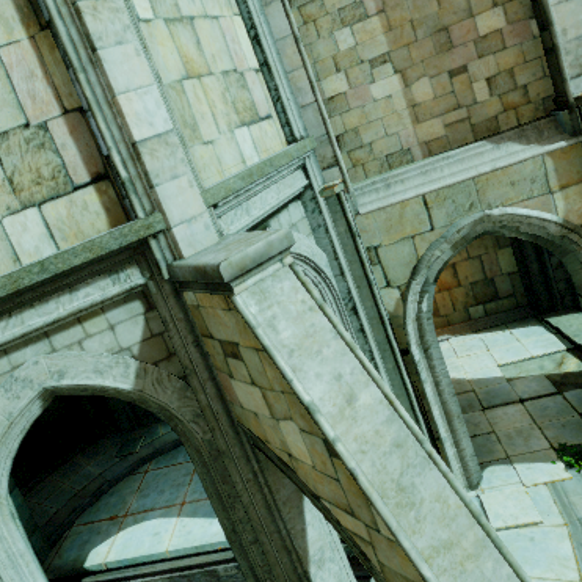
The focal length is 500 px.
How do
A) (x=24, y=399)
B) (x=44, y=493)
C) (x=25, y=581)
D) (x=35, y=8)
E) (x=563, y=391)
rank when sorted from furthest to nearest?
(x=44, y=493) → (x=563, y=391) → (x=25, y=581) → (x=24, y=399) → (x=35, y=8)

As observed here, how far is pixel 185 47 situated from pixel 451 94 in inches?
178

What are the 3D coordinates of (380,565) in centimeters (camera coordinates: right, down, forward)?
(76, 244, 494)

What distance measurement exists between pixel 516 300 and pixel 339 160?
9316mm

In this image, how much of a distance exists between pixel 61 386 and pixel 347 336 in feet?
10.3

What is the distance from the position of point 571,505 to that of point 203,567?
6.92m

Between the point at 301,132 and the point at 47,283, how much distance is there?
4803 millimetres

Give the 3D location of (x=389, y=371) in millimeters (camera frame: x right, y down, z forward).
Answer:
(1674, 1358, 9351)

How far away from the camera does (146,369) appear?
18.4ft

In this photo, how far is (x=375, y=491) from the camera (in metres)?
4.40

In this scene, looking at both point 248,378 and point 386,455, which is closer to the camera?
point 386,455

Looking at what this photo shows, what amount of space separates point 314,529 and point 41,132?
18.6ft

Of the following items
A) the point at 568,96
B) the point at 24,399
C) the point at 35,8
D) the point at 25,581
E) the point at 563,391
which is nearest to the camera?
the point at 35,8

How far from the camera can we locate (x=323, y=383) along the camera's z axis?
4603 mm

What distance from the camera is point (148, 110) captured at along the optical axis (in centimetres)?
484

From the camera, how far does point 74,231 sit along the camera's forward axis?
5092 mm

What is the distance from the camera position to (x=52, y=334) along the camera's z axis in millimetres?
5241

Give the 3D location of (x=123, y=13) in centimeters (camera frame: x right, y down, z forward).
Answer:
(-168, -279, 462)

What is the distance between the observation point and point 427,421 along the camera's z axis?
32.2ft

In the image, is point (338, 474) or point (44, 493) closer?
point (338, 474)

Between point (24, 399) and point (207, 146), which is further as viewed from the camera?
point (207, 146)

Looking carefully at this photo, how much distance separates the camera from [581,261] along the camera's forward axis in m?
8.62

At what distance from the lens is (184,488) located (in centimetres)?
1307
